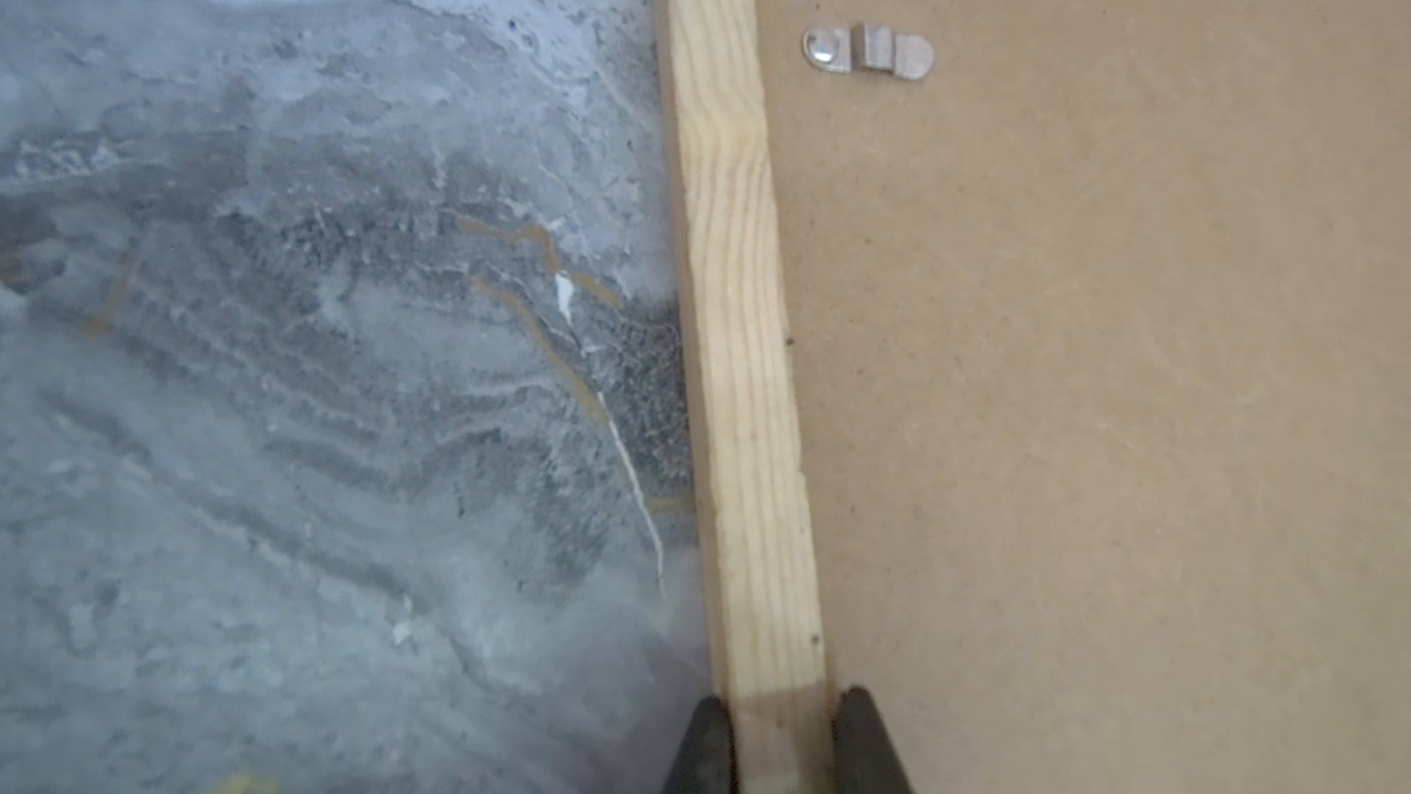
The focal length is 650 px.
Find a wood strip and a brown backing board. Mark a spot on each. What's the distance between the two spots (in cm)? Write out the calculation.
Wood strip: pixel (734, 314), depth ≈ 9.8 cm
Brown backing board: pixel (1257, 275), depth ≈ 13.4 cm
Difference in the image plane ≈ 10.7 cm
Depth difference = 13.4 − 9.8 = 3.6 cm
Total distance = √(difference in the image plane² + depth difference²) = √(10.7² + 3.6²) = 11.3 cm
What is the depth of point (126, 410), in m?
0.094
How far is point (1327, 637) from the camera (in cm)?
12.8
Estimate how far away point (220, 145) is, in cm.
10.1
